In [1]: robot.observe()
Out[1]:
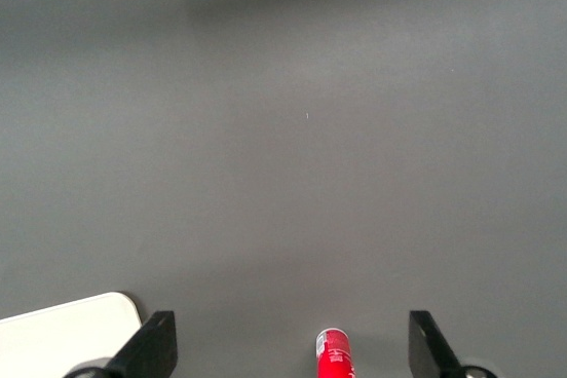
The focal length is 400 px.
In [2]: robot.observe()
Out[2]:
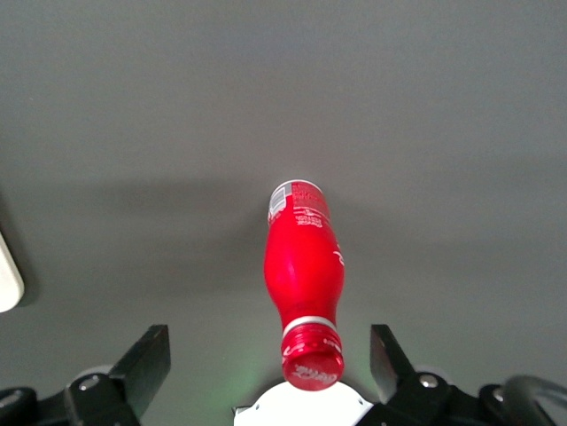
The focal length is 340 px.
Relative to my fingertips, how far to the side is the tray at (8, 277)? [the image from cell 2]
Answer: 10.6in to the left
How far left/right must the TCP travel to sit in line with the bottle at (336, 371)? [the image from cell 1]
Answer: 1.6in to the right
